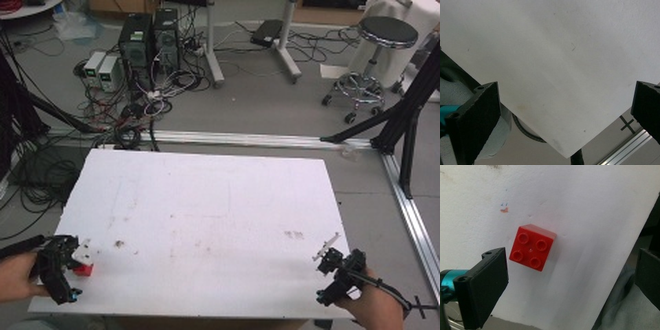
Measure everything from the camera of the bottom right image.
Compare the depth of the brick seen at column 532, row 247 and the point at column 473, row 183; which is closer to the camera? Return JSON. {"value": "brick seen at column 532, row 247"}
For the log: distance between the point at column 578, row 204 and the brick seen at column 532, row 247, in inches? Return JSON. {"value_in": 2.6}
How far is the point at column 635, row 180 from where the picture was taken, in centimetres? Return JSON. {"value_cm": 14.0}
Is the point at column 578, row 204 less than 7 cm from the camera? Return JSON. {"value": false}
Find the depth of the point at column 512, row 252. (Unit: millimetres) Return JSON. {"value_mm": 130}
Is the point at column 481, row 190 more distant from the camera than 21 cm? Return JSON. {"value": false}
